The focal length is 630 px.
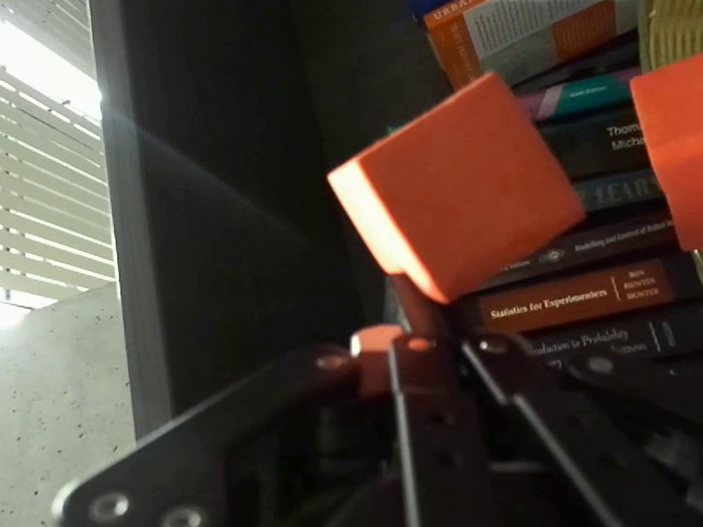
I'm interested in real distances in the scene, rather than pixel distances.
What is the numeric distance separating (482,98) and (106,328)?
954 mm

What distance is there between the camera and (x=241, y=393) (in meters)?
0.108

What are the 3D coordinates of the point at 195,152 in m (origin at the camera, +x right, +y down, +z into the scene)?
(-0.102, -0.072, 0.402)

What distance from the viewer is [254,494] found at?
0.327ft

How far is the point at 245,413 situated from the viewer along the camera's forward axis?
0.336 ft

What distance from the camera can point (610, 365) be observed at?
12.3 cm

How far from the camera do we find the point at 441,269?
0.147m

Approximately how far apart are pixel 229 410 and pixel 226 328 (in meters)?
0.277

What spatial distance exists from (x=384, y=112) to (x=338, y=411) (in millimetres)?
601

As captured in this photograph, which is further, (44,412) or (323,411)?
(44,412)

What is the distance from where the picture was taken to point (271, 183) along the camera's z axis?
514 mm

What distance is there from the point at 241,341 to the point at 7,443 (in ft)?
2.772

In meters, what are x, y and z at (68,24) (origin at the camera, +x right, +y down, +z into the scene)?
(-2.152, -1.825, 4.610)

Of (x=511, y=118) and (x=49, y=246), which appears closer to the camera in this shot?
(x=511, y=118)

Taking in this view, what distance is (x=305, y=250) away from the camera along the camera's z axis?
0.540 m

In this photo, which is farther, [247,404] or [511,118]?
[511,118]

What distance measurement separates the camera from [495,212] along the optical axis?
148 mm

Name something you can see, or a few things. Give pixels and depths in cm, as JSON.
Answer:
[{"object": "orange block", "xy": [467, 186], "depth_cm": 14.7}, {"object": "dark shelf side panel", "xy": [239, 154], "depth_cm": 46.7}]
